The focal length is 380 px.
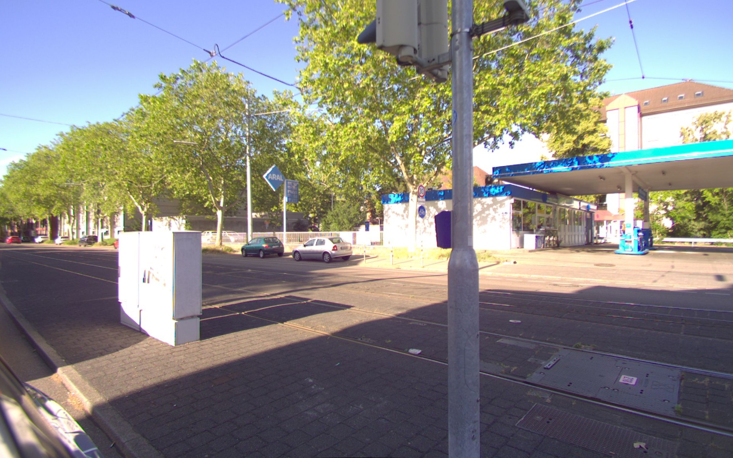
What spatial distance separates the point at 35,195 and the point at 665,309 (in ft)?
241

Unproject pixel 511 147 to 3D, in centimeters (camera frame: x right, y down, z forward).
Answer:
(814, -422, 2054)

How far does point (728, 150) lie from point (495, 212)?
414 inches

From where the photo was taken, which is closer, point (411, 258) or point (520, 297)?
point (520, 297)

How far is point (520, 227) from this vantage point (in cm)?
2453

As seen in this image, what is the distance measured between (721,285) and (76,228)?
97.6m

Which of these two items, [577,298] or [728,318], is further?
[577,298]

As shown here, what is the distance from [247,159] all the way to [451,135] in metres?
36.4

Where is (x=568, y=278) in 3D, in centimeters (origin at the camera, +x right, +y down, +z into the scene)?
(727, 172, 1331)

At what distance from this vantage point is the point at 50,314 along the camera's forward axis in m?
6.80

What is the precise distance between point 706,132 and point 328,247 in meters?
48.1

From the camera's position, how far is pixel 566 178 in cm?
2373

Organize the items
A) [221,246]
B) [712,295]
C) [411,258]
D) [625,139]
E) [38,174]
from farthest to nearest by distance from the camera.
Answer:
[38,174] → [625,139] → [221,246] → [411,258] → [712,295]

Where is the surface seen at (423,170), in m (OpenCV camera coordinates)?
(3.46, -3.06, 20.92)

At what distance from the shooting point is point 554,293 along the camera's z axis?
862cm

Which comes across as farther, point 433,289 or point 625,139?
point 625,139

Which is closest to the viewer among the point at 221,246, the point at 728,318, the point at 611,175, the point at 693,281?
the point at 728,318

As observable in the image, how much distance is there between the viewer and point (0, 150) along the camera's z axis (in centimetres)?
1917

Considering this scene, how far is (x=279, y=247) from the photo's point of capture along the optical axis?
85.8 feet

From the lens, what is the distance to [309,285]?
10308 mm

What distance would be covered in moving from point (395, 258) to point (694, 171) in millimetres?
17311

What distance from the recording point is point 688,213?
39.0 m

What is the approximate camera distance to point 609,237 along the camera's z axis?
48.4 meters
